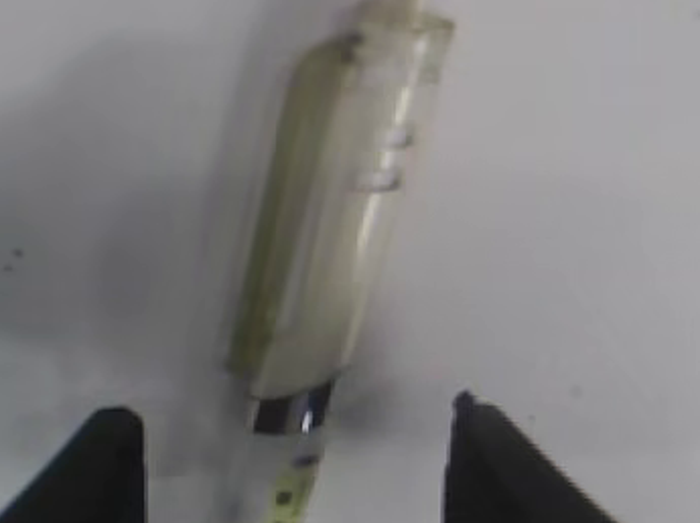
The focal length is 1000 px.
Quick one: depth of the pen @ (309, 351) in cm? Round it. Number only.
12
